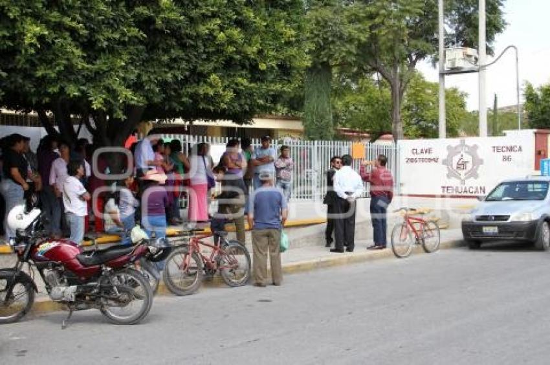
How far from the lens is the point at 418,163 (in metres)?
23.7

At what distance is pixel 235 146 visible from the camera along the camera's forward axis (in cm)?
1238

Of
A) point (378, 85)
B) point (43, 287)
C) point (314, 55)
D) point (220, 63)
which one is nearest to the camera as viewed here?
point (43, 287)

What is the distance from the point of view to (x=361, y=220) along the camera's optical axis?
15555mm

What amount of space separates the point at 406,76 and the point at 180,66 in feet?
82.4

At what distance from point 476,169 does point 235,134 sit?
14481 mm

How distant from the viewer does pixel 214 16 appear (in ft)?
35.8

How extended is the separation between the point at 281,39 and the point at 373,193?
11.3ft

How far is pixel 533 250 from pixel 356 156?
901 cm

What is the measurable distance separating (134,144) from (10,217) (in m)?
5.88

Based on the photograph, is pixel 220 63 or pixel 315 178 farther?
pixel 315 178

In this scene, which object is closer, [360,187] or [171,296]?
[171,296]

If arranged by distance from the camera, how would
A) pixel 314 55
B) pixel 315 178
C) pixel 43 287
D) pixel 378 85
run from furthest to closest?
pixel 378 85, pixel 314 55, pixel 315 178, pixel 43 287

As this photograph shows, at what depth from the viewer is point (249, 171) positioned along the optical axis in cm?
1383

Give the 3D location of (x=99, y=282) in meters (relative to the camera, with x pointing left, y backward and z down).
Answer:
(1.98, -7.57, 1.13)

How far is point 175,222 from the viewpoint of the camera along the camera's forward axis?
13203mm

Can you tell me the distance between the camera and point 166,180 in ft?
41.1

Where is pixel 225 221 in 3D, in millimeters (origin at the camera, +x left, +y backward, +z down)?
(827, -11195, 643)

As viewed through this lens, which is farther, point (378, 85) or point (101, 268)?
point (378, 85)

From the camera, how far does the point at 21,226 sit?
7.54m

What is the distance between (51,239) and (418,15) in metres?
25.5

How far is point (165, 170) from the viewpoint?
1234 cm

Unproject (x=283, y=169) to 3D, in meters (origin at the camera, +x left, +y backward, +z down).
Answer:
(-0.18, -15.12, -0.28)
